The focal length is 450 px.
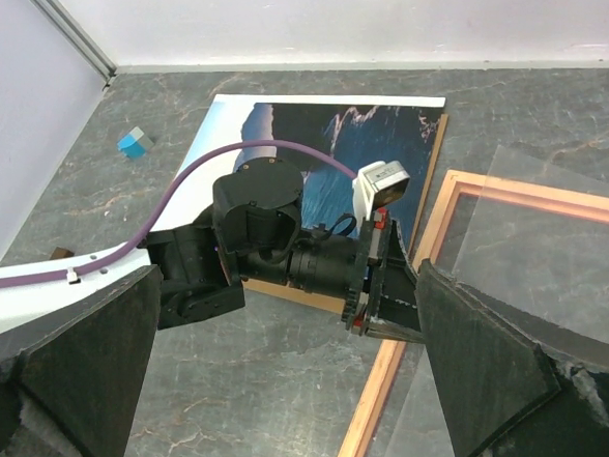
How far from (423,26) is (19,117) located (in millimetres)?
758

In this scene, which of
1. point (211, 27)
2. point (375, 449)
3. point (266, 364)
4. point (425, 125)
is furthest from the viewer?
point (211, 27)

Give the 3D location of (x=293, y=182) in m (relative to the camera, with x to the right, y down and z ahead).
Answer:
(-0.009, -0.036, 0.352)

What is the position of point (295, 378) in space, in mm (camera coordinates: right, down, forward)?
(-10, 172, 515)

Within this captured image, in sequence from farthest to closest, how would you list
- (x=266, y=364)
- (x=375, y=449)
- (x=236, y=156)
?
(x=236, y=156) > (x=266, y=364) > (x=375, y=449)

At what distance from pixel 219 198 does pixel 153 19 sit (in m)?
0.631

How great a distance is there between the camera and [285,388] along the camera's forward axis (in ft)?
1.686

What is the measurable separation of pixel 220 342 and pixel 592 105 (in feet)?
1.806

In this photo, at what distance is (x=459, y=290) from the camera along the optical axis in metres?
0.115

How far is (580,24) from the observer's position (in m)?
0.567

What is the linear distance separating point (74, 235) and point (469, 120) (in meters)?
0.650

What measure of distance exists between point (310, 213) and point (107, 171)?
0.419m

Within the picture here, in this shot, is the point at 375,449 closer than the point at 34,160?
Yes

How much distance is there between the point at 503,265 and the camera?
49.9 cm

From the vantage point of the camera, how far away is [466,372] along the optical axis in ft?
0.354

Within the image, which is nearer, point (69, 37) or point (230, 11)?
point (230, 11)

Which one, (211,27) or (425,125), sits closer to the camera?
(425,125)

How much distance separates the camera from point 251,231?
0.360 meters

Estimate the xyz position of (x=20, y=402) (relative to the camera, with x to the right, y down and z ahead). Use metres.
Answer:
(-0.046, 0.028, 0.071)

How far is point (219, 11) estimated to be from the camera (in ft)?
2.453

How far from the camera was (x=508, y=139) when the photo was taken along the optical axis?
1.874 ft

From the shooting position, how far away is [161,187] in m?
0.734

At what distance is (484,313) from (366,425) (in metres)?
0.404
